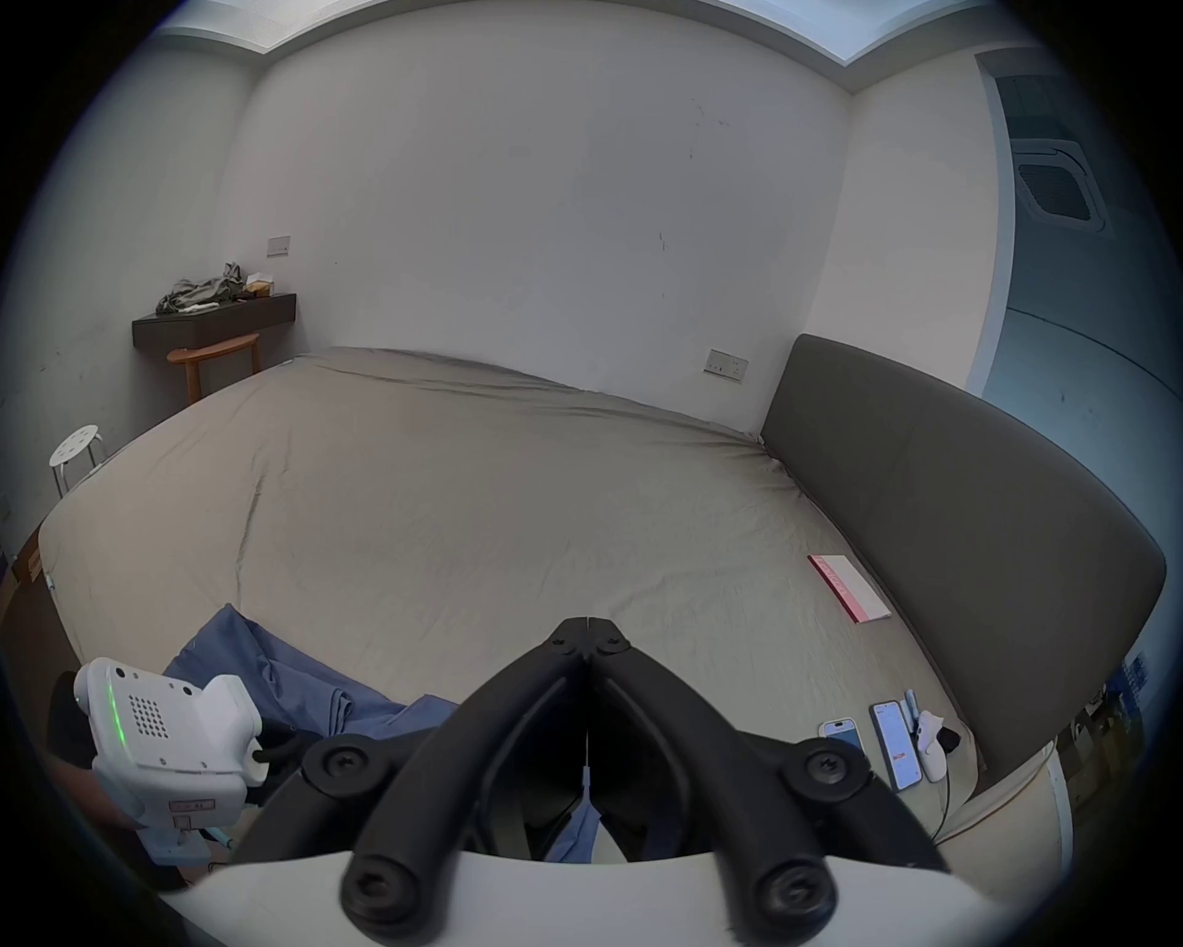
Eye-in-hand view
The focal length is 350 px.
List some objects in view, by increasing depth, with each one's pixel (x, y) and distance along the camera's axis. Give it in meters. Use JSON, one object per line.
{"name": "smartphone", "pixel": [845, 729], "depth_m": 0.321}
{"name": "pink and white box", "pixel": [856, 595], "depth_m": 0.593}
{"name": "white wall socket", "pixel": [732, 367], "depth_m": 1.330}

